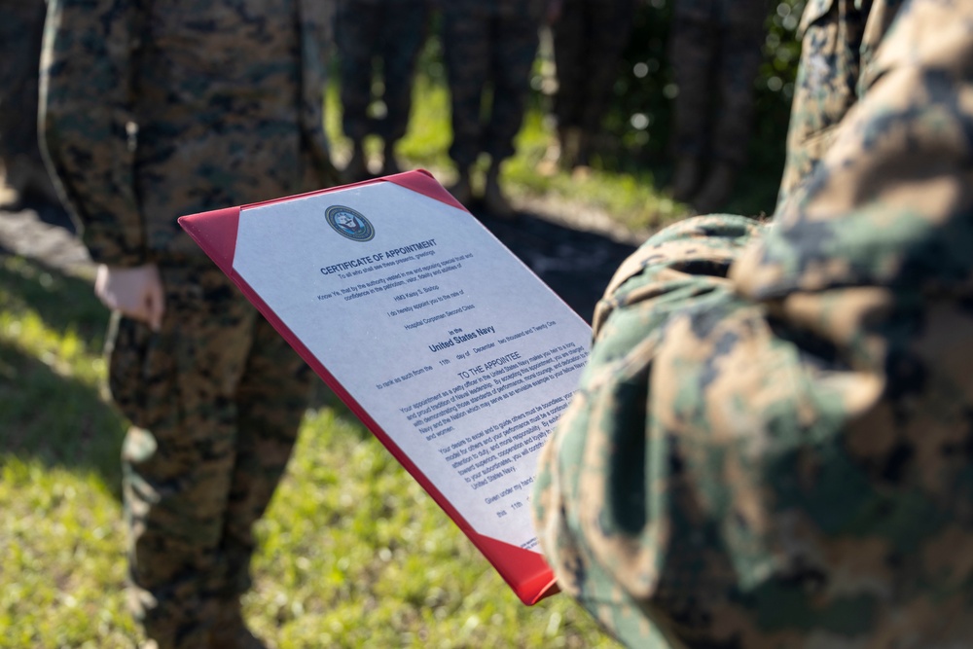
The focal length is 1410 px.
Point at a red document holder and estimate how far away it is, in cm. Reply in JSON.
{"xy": [223, 255], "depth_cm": 80.7}
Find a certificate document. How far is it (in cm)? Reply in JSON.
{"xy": [418, 341], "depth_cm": 81.9}
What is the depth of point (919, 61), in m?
0.66
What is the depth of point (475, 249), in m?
0.88
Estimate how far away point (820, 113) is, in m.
0.90
